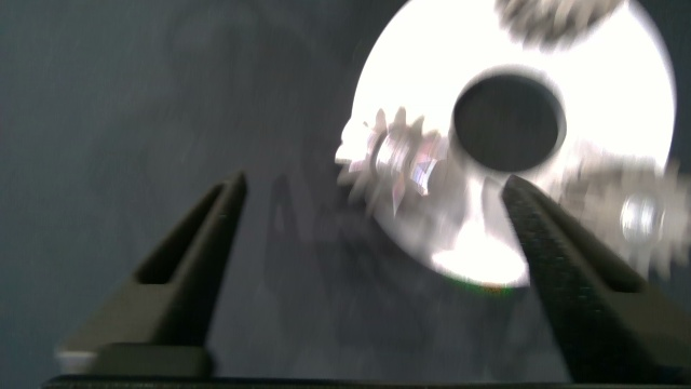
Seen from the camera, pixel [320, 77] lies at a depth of 0.166 metres.
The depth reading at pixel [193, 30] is 0.169 metres.
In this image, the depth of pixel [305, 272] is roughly 0.173 metres.
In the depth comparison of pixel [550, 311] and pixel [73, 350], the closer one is pixel [73, 350].
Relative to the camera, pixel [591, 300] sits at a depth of 0.077 metres.
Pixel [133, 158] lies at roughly 0.175 metres from the camera.
